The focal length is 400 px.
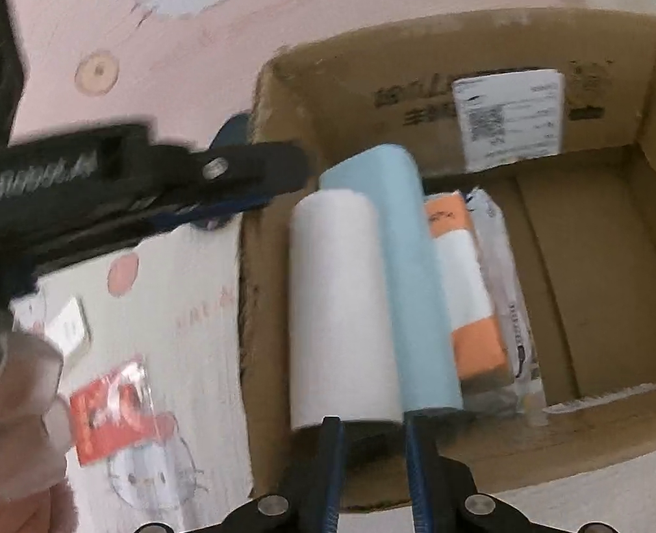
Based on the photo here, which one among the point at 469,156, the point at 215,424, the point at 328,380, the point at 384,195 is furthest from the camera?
the point at 215,424

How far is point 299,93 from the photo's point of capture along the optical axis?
0.234m

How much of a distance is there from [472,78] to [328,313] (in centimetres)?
18.5

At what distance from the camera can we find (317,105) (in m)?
0.242

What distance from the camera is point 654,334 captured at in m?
0.236

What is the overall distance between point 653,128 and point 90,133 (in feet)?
1.133

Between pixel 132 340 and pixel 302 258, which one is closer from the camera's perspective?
pixel 302 258

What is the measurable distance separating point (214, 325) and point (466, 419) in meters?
0.249

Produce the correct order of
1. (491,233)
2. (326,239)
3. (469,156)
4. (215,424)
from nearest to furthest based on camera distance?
(326,239) → (491,233) → (469,156) → (215,424)

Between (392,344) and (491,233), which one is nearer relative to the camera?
(392,344)

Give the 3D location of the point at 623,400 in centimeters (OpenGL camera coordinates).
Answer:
(14.5, -6.2, -14.9)

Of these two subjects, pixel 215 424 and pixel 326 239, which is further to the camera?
pixel 215 424

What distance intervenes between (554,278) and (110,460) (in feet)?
1.500

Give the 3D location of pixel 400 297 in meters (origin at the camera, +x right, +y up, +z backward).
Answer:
(0.031, -0.013, -0.171)

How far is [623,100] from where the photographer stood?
0.221 m

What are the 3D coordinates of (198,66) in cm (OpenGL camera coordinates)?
(-16.4, 25.1, -43.4)

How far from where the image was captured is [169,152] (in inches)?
3.54

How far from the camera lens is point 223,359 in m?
0.350

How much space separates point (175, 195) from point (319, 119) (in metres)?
0.171

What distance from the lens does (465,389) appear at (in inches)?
7.06

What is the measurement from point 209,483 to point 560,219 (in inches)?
15.07

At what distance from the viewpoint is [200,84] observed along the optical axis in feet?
1.472

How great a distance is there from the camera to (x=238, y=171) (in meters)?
0.109
